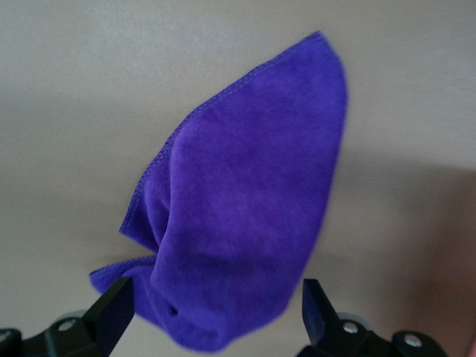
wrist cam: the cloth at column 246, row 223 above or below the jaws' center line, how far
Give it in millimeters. 24 up
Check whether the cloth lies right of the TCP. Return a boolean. True
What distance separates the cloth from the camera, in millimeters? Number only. 202
